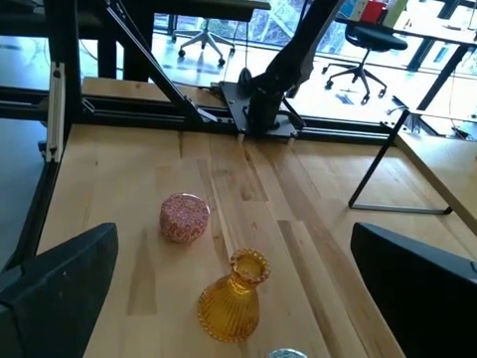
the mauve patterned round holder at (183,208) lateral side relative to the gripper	Left.
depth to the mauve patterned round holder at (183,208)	41 cm.
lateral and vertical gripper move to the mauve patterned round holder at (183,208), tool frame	Left by 5 cm, down by 12 cm.
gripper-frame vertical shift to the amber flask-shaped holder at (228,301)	Down by 17 cm.
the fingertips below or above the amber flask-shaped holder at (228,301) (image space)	Above.
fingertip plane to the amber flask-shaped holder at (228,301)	16 cm.
